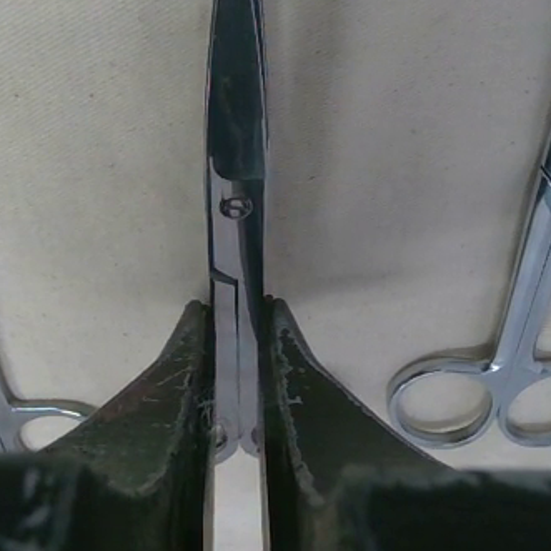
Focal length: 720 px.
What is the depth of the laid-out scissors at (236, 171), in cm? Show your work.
True size ≈ 1.0 cm
Endpoints: (207, 171), (265, 172)
Apparent size = √((265 - 207)² + (172 - 171)²) = 58 px
Depth = focal length × true size / apparent size = 720 × 1.0 / 58 = 12.4 cm
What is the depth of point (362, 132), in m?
0.127
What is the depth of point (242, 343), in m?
0.147
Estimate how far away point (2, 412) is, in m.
0.163
